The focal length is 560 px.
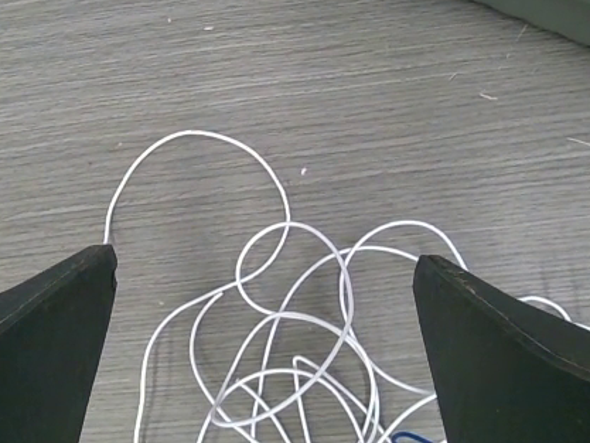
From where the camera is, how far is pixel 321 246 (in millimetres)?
258

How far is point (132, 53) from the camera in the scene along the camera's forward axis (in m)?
0.280

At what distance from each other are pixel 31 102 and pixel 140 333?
0.132 metres

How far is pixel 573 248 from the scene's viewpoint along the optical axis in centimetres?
25.3

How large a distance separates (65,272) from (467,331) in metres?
0.085

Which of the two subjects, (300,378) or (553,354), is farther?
(300,378)

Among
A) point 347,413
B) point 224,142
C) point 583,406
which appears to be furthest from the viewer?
point 224,142

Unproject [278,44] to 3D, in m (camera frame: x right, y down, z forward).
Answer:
(-0.009, -0.089, 0.277)

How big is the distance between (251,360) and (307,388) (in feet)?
0.092

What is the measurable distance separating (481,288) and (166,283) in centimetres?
17.4

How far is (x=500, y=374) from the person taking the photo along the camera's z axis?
0.097m

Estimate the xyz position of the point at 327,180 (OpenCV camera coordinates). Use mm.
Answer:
(15, -20, 264)

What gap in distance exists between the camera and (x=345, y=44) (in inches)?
10.82

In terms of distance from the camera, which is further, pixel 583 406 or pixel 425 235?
pixel 425 235

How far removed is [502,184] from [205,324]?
5.97 inches

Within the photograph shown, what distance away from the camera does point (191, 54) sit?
278mm

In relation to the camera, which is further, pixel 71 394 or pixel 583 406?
pixel 71 394

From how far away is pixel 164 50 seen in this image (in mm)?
279

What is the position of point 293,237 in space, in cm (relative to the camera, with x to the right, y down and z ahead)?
(-0.1, 0.7, 26.0)

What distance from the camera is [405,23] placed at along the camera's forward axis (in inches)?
10.84

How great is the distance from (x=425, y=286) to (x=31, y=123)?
225 millimetres

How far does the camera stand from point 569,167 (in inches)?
10.20

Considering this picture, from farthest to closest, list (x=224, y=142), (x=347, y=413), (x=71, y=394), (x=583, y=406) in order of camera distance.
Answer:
(x=224, y=142)
(x=347, y=413)
(x=71, y=394)
(x=583, y=406)
